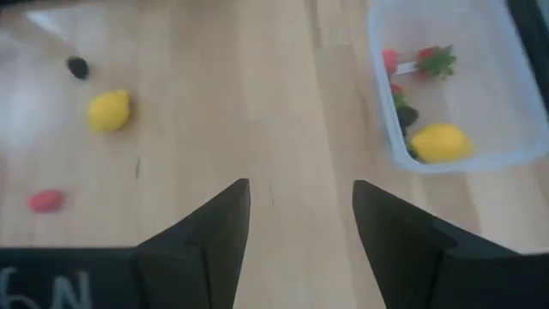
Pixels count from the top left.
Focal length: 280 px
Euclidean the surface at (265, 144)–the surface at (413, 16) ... 0.257 meters
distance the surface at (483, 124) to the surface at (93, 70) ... 0.510 meters
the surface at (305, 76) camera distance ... 0.353 meters
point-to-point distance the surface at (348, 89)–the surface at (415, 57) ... 0.093 meters
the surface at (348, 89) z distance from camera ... 0.343 meters
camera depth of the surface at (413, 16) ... 0.359 meters
